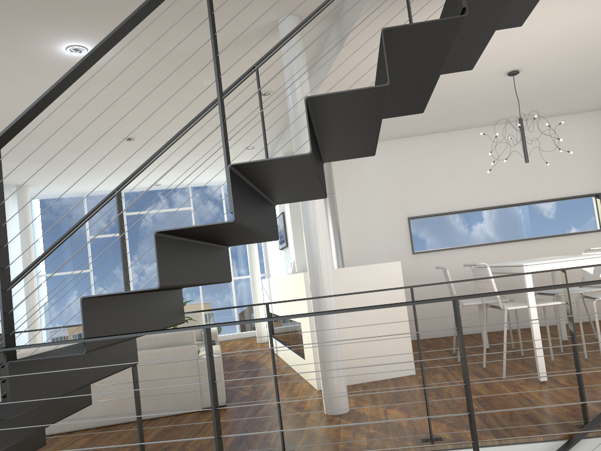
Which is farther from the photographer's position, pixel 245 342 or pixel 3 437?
pixel 245 342

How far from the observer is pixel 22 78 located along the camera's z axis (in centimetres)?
361

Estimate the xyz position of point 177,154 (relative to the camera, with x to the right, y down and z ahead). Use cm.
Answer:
(-144, -99, 609)

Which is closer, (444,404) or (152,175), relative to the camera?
(444,404)

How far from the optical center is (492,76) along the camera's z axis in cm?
409

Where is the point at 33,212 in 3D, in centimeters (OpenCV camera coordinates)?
(-392, -39, 765)

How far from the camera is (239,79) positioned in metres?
2.44

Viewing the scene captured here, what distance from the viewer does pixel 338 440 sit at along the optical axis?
255 centimetres

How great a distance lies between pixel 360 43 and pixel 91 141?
3.16 metres

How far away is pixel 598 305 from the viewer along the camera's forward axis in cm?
543

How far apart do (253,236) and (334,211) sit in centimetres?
294

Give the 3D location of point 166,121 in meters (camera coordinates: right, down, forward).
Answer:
(-1.25, -1.10, 4.86)

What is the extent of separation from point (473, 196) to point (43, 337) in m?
6.17

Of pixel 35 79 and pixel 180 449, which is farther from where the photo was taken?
pixel 35 79

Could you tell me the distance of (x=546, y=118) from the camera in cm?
560

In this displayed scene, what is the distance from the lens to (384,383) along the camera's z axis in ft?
12.0

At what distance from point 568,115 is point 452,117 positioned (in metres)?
1.45

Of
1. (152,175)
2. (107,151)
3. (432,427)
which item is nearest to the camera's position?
(432,427)

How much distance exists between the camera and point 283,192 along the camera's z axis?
6.97 ft

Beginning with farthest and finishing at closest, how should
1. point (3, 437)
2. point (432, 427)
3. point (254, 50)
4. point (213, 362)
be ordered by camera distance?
point (254, 50)
point (432, 427)
point (3, 437)
point (213, 362)

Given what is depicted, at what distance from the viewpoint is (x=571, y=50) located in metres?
3.75

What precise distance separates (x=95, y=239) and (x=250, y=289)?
2.42m

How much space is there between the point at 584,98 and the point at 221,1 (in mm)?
3811
